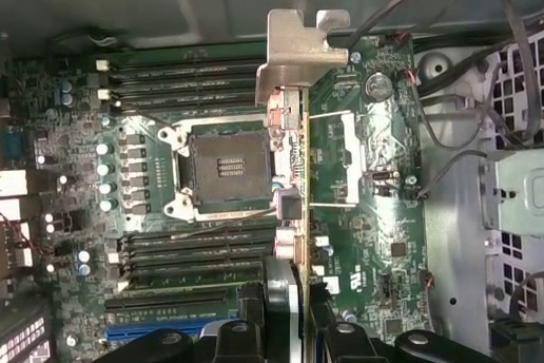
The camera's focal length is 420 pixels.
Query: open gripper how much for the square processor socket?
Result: approximately 59 mm
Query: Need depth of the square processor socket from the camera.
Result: approximately 307 mm
